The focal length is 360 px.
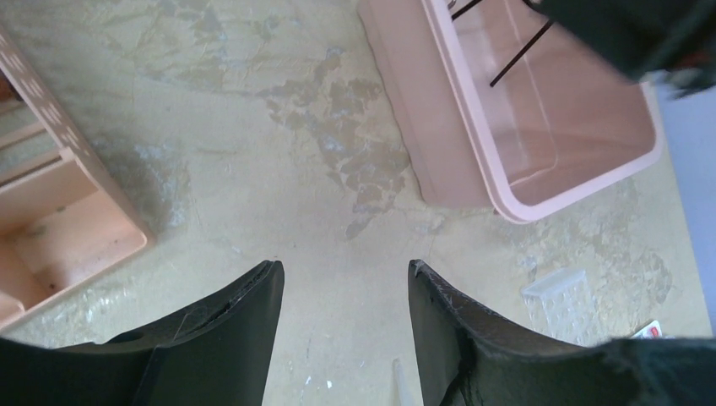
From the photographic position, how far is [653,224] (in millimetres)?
552

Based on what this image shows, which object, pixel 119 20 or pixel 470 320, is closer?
pixel 470 320

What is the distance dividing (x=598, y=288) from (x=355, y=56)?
442 mm

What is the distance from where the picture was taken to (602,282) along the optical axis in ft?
1.635

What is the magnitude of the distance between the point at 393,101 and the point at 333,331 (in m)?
0.245

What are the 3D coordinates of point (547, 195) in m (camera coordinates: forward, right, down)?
(0.297, 0.151, -0.009)

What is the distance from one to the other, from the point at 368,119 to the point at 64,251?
29.3 centimetres

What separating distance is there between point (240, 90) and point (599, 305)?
526 millimetres

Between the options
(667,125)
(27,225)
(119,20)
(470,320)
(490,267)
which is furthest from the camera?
(667,125)

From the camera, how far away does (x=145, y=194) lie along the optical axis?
0.306 metres

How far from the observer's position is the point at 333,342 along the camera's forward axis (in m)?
0.352

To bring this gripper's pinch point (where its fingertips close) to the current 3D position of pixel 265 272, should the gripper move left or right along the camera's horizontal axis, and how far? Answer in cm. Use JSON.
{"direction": "left", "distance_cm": 2.5}

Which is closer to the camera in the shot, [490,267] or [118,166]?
[118,166]

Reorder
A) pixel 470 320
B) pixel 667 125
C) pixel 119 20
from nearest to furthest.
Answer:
pixel 470 320, pixel 119 20, pixel 667 125

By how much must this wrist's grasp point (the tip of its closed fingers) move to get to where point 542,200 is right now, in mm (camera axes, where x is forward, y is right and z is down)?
(134, 147, -29)

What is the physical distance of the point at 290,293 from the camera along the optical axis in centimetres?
34.2

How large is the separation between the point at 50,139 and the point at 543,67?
0.484m

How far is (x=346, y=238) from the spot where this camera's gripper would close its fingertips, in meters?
0.221

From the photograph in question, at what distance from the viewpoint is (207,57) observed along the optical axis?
0.336 metres

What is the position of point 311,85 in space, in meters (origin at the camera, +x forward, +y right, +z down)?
(0.371, -0.054, -0.123)

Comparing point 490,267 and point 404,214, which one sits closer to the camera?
point 404,214

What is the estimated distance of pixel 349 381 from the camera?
0.354m

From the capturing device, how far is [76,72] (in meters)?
0.296

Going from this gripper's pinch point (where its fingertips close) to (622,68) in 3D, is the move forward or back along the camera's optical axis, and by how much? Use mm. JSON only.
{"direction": "forward", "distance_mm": 37}

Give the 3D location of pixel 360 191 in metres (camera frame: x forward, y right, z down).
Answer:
(0.379, -0.004, -0.015)

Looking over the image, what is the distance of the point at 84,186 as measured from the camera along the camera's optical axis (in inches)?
10.40

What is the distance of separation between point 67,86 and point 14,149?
0.205 feet
